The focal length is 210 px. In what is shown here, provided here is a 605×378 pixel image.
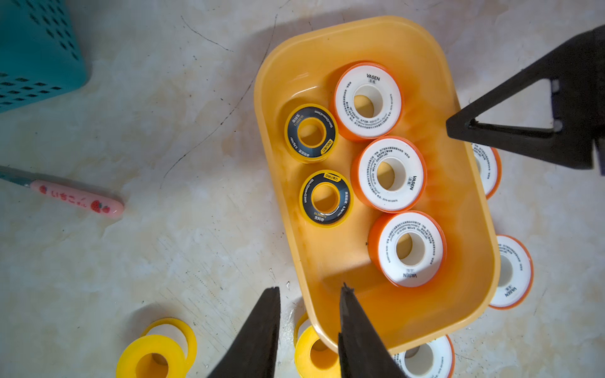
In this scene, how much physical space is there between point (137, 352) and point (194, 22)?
296mm

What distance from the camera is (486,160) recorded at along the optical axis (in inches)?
8.54

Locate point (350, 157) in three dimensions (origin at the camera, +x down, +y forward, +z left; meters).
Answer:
(-0.026, 0.226, -0.050)

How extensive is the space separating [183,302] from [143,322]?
0.04 metres

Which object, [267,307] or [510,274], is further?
[510,274]

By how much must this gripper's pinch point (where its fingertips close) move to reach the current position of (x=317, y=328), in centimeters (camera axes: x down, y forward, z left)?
(5.0, 6.0, -1.0)

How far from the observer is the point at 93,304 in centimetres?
20.3

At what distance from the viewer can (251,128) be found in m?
0.22

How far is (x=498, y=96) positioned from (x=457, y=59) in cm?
12.9

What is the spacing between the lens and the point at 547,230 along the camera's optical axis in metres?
0.24

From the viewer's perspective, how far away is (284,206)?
0.516 feet

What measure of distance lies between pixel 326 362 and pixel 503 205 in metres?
0.25

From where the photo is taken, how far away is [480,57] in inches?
9.56

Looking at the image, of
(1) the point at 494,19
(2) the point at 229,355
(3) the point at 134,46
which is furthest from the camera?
(1) the point at 494,19

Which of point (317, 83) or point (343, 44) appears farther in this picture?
point (317, 83)

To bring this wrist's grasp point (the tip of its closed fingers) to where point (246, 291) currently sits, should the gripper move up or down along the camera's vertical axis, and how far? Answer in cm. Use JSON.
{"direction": "down", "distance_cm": 5.4}

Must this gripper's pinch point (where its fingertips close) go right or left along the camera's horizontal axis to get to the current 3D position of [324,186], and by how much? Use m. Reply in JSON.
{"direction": "right", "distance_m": 0.020}

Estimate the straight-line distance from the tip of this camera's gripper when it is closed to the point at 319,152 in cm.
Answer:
13.6

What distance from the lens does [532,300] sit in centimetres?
23.9

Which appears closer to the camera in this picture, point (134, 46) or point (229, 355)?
point (229, 355)

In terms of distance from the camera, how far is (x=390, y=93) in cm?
20.8

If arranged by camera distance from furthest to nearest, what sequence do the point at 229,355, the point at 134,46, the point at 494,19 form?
1. the point at 494,19
2. the point at 134,46
3. the point at 229,355

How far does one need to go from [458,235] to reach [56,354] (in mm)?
393

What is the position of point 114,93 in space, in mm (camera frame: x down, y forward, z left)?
(-83, 211, 189)

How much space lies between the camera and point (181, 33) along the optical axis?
218mm

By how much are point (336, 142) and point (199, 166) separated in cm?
14.0

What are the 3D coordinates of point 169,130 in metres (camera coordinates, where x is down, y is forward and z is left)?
(-0.050, 0.214, 0.137)
